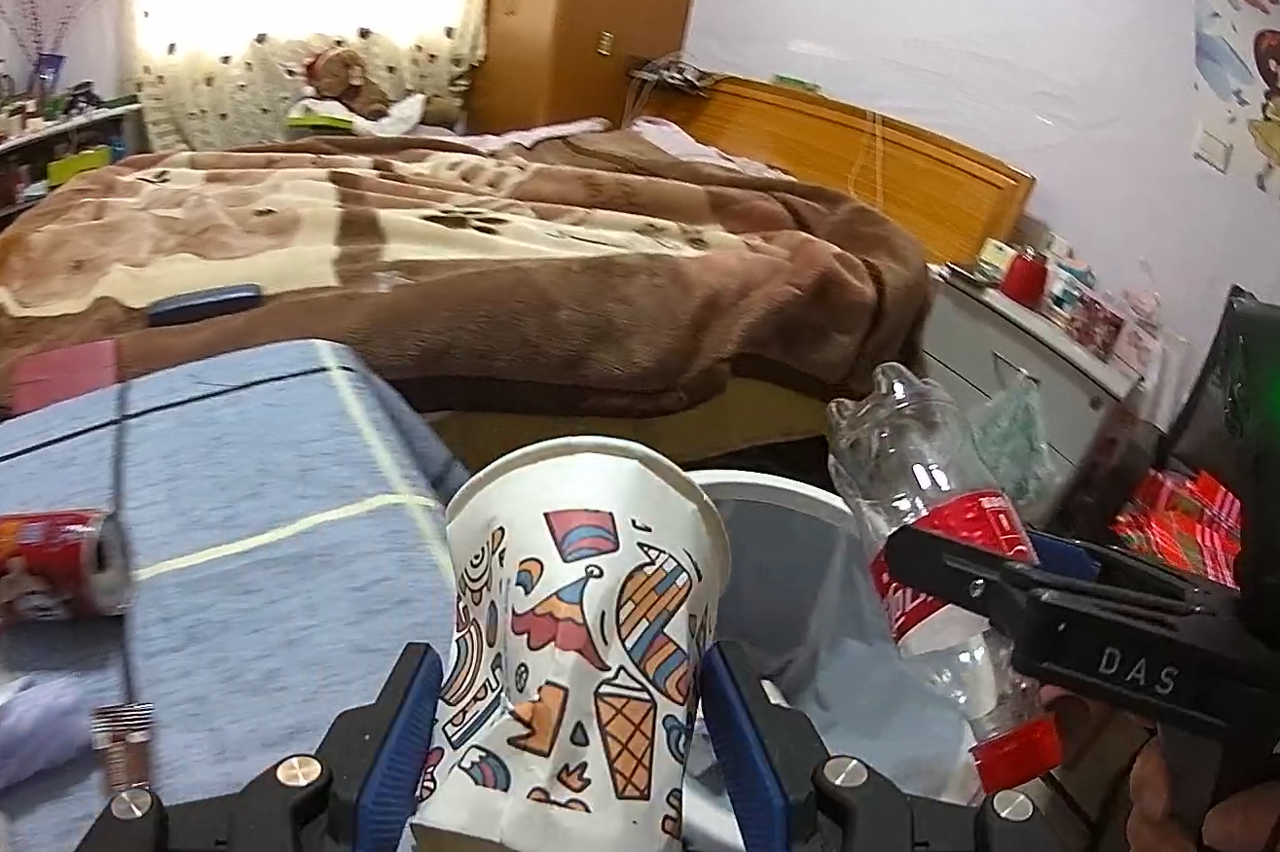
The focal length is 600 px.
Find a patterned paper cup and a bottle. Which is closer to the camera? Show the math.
Patterned paper cup: pixel (578, 658), depth ≈ 8.8 cm
Bottle: pixel (981, 525), depth ≈ 15.1 cm
Comparison: 8.8 < 15.1
Closer to the camera: patterned paper cup
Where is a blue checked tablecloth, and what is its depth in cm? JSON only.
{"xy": [267, 532], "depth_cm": 26.7}
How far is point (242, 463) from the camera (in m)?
0.30
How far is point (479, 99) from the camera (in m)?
2.08
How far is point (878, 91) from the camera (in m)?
1.16
